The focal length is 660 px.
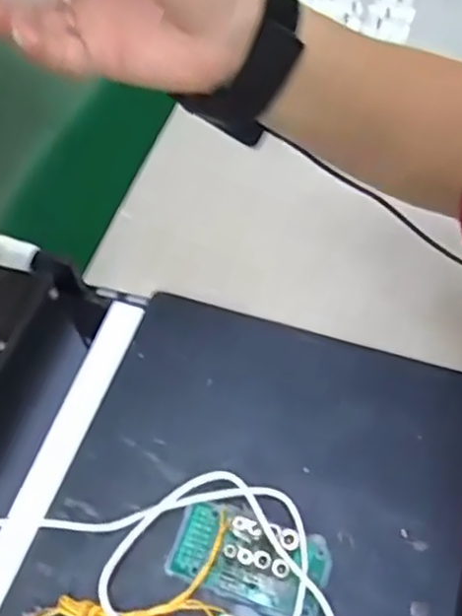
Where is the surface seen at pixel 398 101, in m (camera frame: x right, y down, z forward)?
(0.086, -0.106, 0.336)

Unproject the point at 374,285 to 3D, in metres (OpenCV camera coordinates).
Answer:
(0.101, -0.016, 0.463)

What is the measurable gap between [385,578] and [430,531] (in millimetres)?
37

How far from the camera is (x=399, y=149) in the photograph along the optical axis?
36.1cm

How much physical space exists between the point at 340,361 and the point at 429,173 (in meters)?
0.132

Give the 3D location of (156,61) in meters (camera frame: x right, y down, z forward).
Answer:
(-0.035, -0.116, 0.310)

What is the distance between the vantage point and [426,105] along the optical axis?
339mm

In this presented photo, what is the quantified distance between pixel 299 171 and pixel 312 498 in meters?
0.197

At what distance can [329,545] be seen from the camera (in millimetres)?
372

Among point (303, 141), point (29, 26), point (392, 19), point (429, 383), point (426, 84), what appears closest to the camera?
point (29, 26)

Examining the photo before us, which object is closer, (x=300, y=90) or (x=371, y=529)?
(x=300, y=90)

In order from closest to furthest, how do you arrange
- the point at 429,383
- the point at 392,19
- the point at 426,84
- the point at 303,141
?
the point at 426,84
the point at 303,141
the point at 429,383
the point at 392,19

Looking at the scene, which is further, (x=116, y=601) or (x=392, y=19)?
(x=392, y=19)

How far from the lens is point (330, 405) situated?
1.363ft

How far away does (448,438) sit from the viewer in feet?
1.311

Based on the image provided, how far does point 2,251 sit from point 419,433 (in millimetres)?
303

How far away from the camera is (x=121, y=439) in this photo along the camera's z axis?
0.413 metres

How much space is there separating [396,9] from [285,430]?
1.236 ft

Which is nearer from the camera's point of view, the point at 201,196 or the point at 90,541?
the point at 90,541

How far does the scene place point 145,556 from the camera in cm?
37.3

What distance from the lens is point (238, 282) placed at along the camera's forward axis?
1.580 feet

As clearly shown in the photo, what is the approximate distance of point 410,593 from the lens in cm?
35.4

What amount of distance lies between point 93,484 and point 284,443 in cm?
11.8
